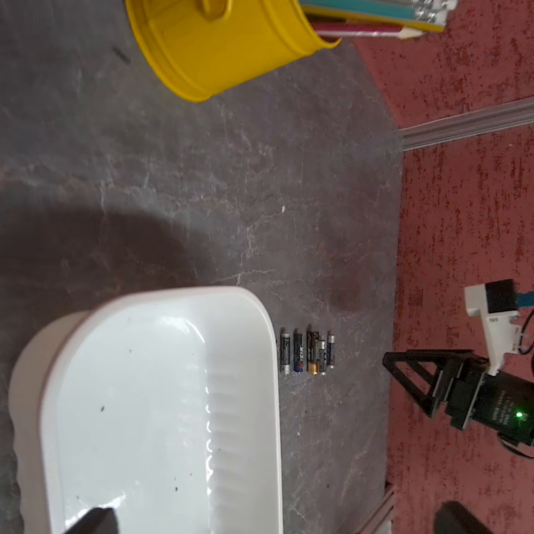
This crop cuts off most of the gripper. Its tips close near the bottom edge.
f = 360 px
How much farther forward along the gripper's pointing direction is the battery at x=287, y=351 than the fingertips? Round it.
Around 0.28 meters forward.
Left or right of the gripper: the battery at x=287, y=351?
Should be right.
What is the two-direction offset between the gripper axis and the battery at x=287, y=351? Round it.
It's 0.01 meters right and 0.12 meters down in the gripper's frame.
